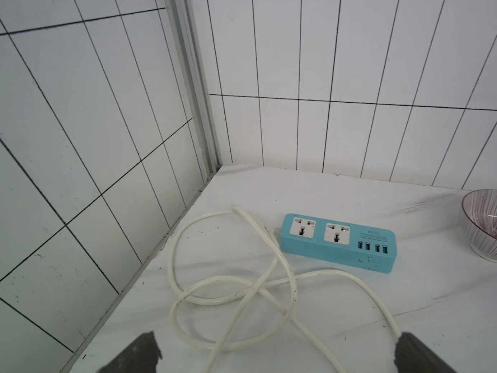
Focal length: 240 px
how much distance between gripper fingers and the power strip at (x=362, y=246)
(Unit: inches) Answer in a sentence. The gap from the gripper tips to the power strip at (x=362, y=246) is around 10.0 inches.
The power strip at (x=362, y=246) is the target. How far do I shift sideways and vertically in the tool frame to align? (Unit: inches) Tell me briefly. Go 4.8 inches to the right and 3.9 inches down.
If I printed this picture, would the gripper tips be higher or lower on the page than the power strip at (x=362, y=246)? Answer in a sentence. The gripper tips are lower in the picture.
